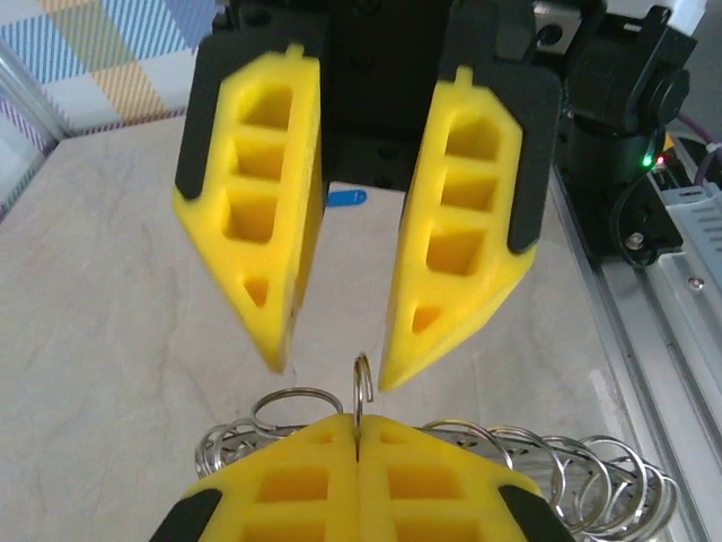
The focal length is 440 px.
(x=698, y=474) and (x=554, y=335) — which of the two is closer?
(x=698, y=474)

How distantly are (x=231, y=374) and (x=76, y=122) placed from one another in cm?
64.2

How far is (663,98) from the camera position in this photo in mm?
297

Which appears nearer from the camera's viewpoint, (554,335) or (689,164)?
(554,335)

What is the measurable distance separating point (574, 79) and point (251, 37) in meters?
0.302

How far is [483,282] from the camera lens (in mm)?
85

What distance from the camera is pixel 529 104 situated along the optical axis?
0.091 meters

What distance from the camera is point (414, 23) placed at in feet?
0.336

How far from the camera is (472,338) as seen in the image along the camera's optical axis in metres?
0.346

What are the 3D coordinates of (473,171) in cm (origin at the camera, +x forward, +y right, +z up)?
(8.8, 2.4, 2.0)

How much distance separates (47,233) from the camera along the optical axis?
57.1cm

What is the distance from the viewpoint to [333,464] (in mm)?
70

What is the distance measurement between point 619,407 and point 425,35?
28.5 cm

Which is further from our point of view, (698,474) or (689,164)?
(689,164)

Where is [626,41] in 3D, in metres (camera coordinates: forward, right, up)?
(0.289, 0.180, 0.153)

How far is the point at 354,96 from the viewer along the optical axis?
12.2 centimetres
